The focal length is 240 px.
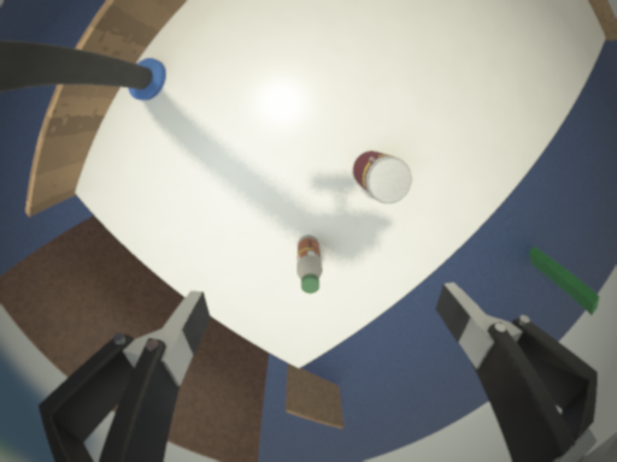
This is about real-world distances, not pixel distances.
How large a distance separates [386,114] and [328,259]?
31.4 centimetres

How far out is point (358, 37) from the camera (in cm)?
33.9

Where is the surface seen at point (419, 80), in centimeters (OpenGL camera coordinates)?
(21.4, 29.0, -36.9)

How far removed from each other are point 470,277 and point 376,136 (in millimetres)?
1495

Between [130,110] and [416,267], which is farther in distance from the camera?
[416,267]

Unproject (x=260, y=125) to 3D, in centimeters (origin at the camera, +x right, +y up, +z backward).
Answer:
(-8.6, 19.0, -40.3)

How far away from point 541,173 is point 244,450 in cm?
219.0

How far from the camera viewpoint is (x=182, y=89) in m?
0.365

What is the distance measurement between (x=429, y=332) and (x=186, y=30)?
2095 millimetres

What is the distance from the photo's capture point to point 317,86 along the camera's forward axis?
37.8cm

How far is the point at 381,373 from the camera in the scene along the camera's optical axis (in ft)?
5.829

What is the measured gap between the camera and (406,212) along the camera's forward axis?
0.475 m

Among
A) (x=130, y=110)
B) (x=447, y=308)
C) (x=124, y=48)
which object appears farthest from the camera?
(x=130, y=110)

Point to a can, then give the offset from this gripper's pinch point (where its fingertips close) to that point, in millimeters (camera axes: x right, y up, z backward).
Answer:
[382,176], offset (99, 111, -238)

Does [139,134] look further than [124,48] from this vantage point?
Yes

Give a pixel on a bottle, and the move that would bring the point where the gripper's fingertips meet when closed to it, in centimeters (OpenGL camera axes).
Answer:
[309,264], offset (-0.7, -2.2, -29.2)

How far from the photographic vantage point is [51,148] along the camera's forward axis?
10.19 inches

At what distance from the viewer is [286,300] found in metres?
0.552

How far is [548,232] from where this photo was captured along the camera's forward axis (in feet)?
4.272
